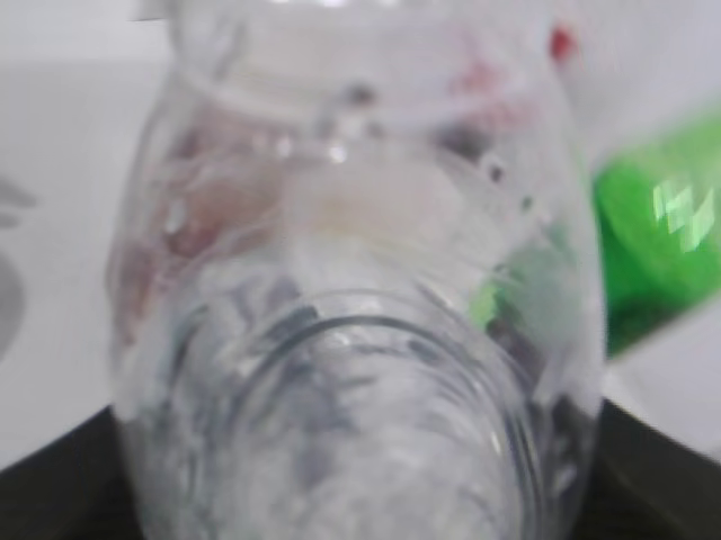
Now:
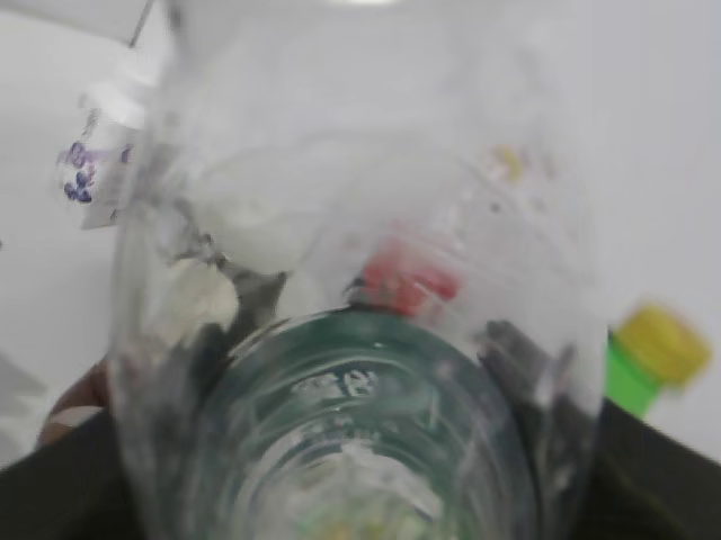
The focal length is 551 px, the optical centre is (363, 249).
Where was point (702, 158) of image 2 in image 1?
out of view
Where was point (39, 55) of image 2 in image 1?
out of view
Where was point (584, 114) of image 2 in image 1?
out of view
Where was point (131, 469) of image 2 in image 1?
on the gripper
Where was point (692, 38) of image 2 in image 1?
out of view
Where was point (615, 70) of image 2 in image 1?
out of view
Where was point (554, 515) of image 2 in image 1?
on the gripper
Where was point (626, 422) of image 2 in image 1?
on the gripper
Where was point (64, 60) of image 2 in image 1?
out of view
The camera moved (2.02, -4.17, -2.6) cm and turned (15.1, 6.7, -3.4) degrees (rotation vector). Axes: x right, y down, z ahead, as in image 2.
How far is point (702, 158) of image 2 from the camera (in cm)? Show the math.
In image 1: out of view, so can't triangulate
Depth: about 41.3 cm
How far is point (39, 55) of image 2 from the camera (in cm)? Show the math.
In image 1: out of view, so can't triangulate
Depth: about 50.7 cm
